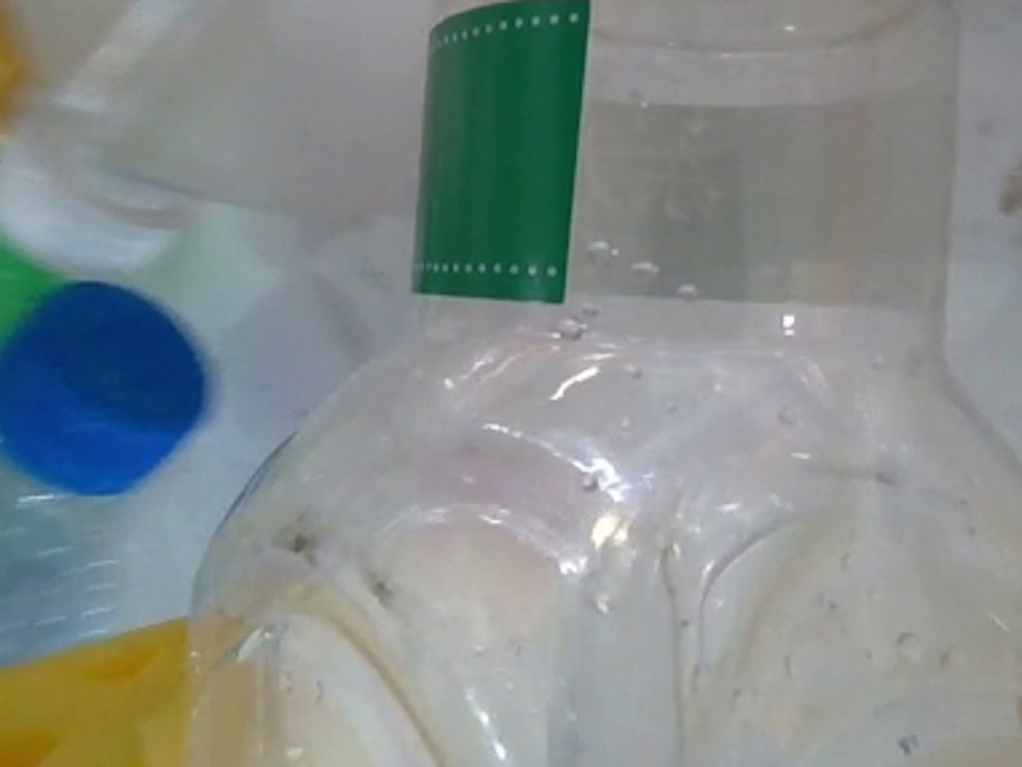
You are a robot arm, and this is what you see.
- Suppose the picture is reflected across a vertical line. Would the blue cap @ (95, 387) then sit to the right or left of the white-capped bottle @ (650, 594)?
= right
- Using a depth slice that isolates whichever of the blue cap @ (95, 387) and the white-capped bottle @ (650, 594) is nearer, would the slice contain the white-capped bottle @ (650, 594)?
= yes
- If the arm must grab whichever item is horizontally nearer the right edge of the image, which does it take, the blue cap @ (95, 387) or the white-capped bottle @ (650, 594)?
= the white-capped bottle
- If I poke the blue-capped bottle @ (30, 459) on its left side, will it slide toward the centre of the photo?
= yes
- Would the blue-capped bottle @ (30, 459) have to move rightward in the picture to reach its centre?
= yes
